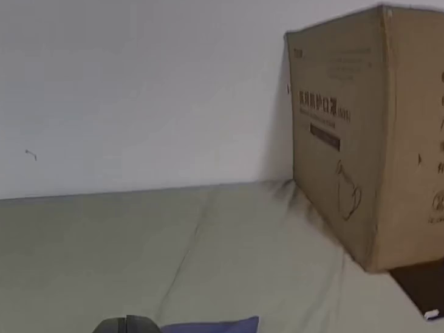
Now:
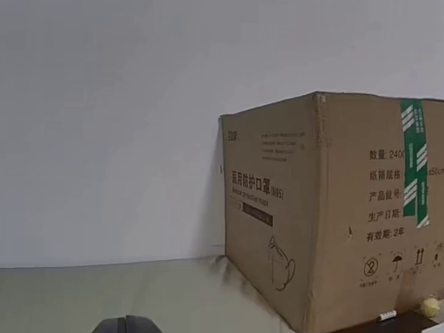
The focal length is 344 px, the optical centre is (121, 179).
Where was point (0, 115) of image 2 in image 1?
[55, 45]
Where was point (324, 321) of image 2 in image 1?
[389, 256]
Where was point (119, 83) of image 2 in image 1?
[175, 2]
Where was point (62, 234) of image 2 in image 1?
[126, 159]
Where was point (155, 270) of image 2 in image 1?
[220, 194]
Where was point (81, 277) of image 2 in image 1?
[145, 202]
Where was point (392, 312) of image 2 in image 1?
out of view
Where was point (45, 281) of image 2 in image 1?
[110, 207]
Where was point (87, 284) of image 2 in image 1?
[151, 209]
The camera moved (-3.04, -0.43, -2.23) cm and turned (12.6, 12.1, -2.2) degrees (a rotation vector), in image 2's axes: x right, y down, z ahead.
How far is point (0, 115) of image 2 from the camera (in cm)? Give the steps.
Same point in image 1: (55, 45)
Lens distortion: too large to triangulate
Depth ≈ 112.9 cm
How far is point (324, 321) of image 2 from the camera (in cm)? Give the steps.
Same point in image 1: (389, 256)
Lens distortion: too large to triangulate
Depth ≈ 59.3 cm
